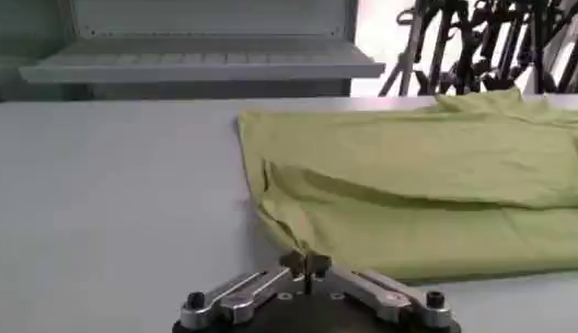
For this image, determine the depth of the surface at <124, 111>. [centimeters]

roughly 46.1 centimeters

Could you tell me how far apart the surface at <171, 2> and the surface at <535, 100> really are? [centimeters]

roughly 103.1 centimeters

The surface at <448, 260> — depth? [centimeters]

roughly 24.4 centimeters

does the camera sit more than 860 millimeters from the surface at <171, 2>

yes

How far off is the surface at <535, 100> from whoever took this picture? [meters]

roughly 0.551 meters

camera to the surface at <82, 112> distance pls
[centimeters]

roughly 45.3 centimeters

